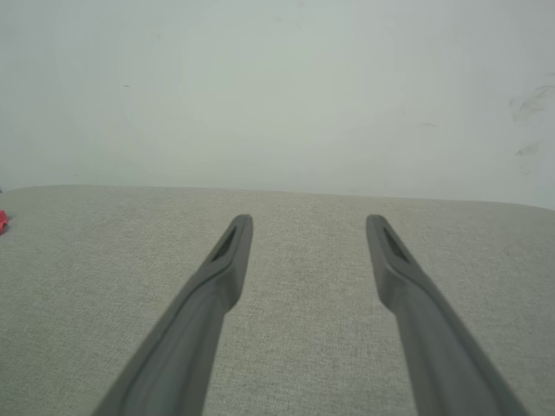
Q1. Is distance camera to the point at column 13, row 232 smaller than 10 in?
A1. No.

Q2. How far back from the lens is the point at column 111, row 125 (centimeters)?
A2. The camera is 73 cm from the point at column 111, row 125.

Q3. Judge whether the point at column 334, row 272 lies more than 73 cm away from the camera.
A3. No.

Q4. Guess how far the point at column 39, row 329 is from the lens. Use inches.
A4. The camera is 11 in from the point at column 39, row 329.

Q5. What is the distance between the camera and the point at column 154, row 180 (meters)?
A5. 0.79 m from the camera.

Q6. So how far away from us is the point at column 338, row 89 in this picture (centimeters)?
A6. It's 56 cm away.

